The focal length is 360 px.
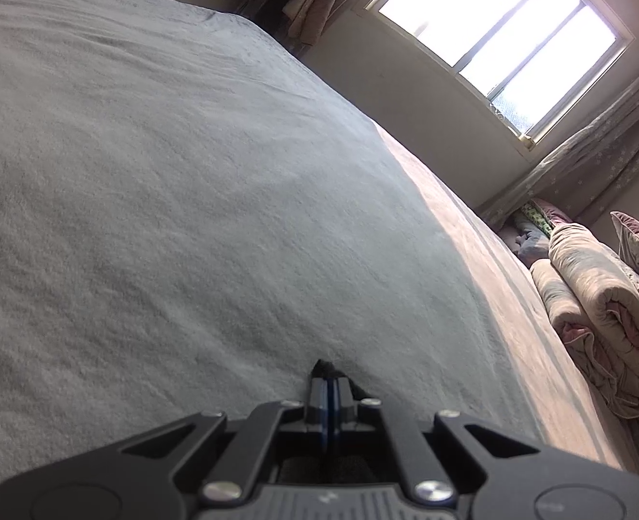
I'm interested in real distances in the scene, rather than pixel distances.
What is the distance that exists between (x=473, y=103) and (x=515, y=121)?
350mm

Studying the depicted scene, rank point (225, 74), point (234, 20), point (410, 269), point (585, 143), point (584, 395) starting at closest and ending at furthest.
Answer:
point (410, 269), point (225, 74), point (584, 395), point (234, 20), point (585, 143)

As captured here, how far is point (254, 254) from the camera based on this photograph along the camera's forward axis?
0.679 feet

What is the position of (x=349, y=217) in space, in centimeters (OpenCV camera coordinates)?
(2.9, -4.2, 35.3)

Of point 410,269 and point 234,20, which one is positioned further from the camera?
point 234,20

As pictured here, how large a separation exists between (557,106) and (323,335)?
2539mm

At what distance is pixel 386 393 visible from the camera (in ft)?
0.631

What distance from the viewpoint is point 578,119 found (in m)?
1.762

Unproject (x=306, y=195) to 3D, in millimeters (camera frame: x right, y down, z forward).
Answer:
(-12, -58, 320)

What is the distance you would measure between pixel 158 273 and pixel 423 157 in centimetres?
223.2

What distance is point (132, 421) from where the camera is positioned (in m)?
0.097

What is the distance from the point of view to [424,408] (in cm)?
20.4

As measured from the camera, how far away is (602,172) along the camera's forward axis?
1.771 metres

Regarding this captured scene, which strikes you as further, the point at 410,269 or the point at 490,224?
the point at 490,224

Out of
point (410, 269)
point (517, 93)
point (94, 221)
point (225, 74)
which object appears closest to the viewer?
point (94, 221)

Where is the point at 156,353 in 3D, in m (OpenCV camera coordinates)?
(-0.061, 0.033, 0.122)

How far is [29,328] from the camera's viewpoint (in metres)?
0.092

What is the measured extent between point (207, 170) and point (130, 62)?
0.668 ft

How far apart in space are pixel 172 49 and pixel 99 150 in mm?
349

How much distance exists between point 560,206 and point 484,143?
0.643 m

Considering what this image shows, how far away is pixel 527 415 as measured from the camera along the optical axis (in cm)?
30.7

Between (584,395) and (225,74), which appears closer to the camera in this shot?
(225,74)

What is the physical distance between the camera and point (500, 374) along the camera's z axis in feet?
1.111
